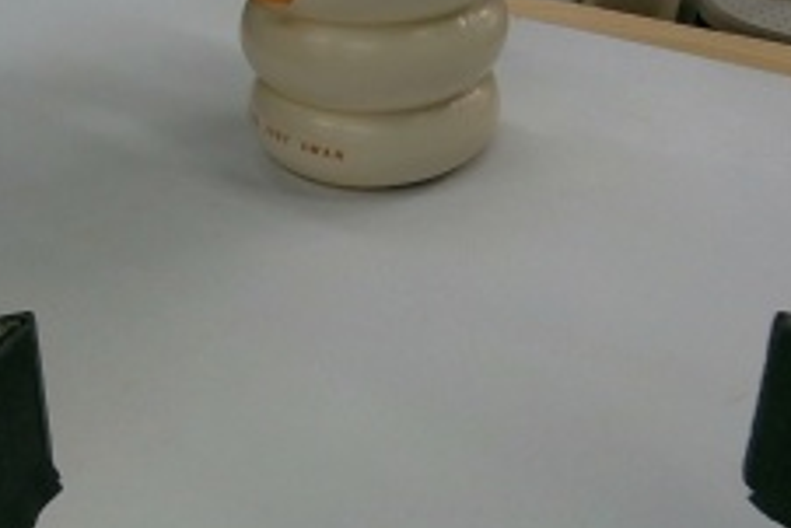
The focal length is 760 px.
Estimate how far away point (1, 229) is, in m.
0.291
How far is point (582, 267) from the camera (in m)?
0.255
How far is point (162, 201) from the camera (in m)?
0.301
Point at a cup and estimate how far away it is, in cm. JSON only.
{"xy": [372, 12], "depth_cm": 25.0}
